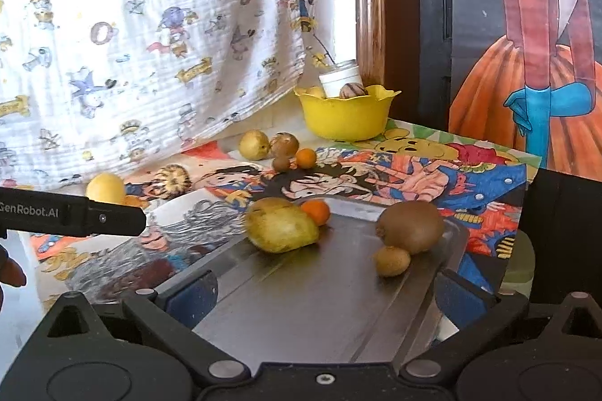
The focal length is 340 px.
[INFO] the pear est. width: 5.8 cm.
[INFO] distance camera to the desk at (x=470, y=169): 43.4 cm.
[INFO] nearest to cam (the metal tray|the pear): The metal tray.
